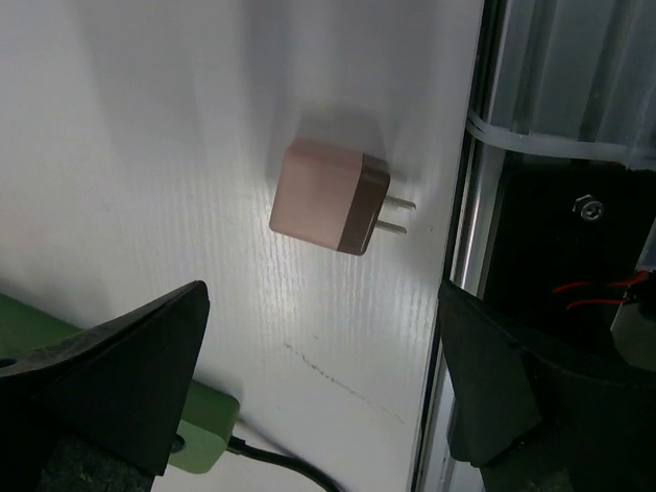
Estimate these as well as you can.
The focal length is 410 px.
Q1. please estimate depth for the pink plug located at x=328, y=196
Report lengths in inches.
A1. Approximately 6.7 in

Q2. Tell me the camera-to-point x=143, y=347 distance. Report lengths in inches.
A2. Approximately 4.0 in

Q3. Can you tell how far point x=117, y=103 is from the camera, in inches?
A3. Approximately 7.3 in

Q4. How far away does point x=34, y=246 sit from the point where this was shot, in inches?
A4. Approximately 8.8 in

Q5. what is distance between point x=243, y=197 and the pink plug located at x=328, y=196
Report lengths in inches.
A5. Approximately 2.0 in

